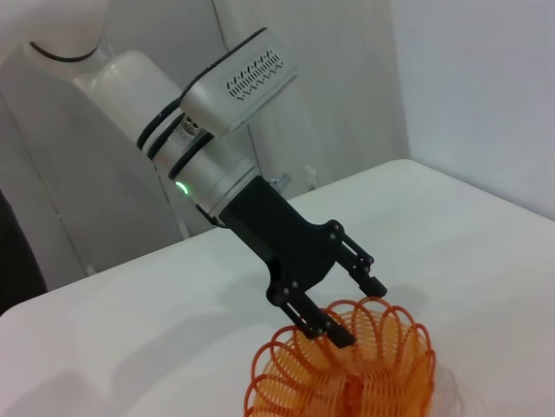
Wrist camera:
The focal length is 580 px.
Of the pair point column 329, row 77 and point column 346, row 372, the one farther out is point column 329, row 77.
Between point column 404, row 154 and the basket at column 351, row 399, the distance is fifty-five centimetres.
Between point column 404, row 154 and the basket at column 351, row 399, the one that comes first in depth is the basket at column 351, row 399.
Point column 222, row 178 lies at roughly forty-two centimetres from the camera.
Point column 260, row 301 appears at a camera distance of sixty-three centimetres.
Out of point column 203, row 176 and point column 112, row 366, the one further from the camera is point column 112, row 366.
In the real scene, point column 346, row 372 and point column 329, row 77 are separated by ninety-one centimetres, point to point.
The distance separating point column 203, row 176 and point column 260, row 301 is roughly twenty-five centimetres.
